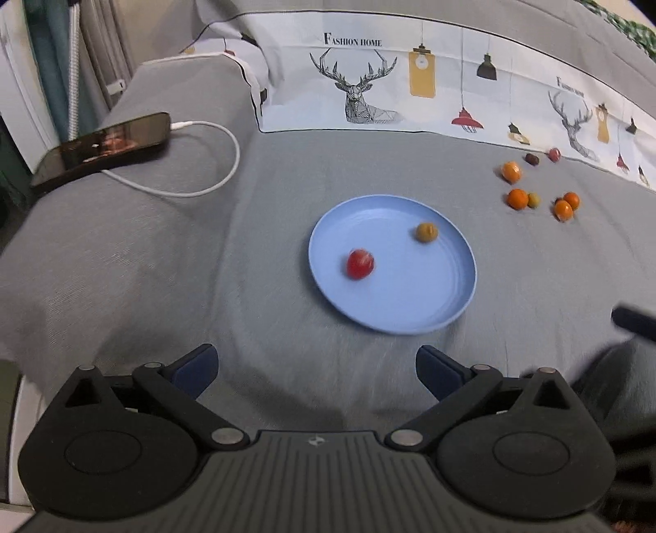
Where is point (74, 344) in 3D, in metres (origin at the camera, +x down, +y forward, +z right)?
(0.048, 0.151, -0.164)

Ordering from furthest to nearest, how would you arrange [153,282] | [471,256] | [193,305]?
[471,256], [193,305], [153,282]

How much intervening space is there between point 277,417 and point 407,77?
2.227ft

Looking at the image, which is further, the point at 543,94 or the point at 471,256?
the point at 543,94

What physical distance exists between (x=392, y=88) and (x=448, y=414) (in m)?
0.676

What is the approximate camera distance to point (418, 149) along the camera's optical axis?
1.665 feet

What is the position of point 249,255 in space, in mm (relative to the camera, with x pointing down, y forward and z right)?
(-22, 369, -85)

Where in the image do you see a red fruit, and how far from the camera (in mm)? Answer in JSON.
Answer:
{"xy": [360, 263], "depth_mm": 330}

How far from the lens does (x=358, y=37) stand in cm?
50.9

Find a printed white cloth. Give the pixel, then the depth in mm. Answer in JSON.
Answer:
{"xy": [369, 82], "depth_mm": 563}

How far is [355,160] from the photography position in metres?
0.484

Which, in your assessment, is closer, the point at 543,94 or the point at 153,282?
the point at 153,282

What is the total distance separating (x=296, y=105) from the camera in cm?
56.9

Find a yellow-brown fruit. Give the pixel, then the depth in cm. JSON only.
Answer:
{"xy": [427, 232], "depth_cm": 36.0}

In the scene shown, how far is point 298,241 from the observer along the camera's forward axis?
0.381 m

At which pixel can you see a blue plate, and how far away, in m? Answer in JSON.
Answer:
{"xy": [390, 312], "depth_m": 0.320}

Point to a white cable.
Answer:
(213, 188)

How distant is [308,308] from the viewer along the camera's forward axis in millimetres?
327

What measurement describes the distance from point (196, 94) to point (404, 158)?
35.1cm

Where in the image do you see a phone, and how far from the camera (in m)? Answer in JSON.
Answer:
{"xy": [103, 148], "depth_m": 0.227}

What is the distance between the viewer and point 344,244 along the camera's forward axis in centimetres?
36.7

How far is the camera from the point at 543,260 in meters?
0.363

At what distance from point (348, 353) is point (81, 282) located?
24.9 centimetres
